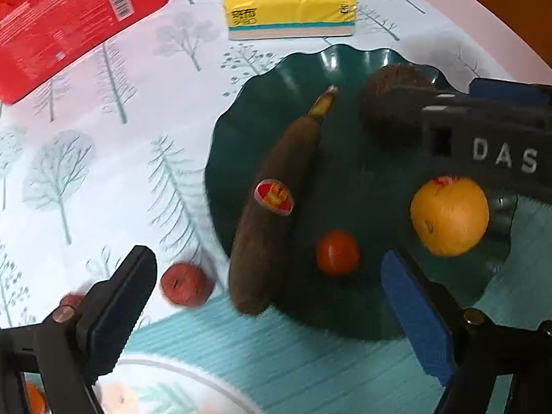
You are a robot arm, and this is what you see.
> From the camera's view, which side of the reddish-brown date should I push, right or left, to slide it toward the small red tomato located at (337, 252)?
left
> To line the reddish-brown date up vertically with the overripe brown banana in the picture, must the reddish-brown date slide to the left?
no
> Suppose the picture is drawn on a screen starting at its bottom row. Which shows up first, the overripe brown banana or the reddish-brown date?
the reddish-brown date
